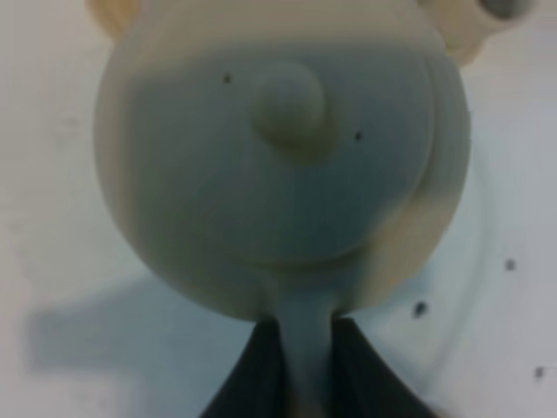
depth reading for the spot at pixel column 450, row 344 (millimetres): 305
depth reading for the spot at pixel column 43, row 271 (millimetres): 207
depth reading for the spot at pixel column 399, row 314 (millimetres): 287
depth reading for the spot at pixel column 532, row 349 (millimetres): 337
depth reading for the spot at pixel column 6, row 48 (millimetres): 202
